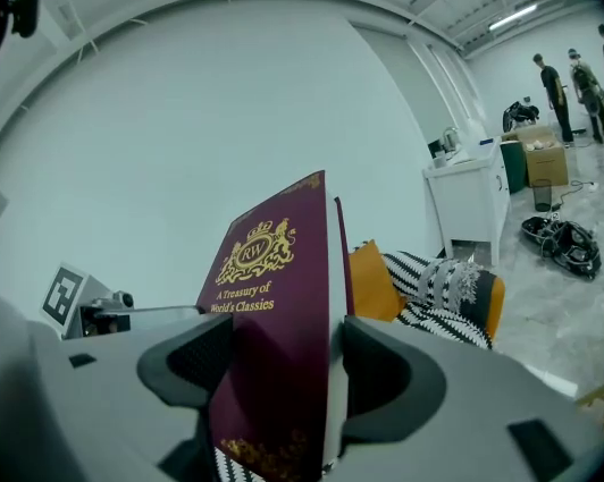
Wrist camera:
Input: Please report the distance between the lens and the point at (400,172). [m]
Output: about 1.047 m
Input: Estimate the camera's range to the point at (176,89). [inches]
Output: about 21.7 in
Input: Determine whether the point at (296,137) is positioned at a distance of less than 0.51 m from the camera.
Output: no
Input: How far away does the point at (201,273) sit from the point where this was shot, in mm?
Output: about 712 mm
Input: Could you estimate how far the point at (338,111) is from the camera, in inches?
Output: about 33.9 in
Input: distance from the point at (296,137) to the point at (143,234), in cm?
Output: about 89.2 cm
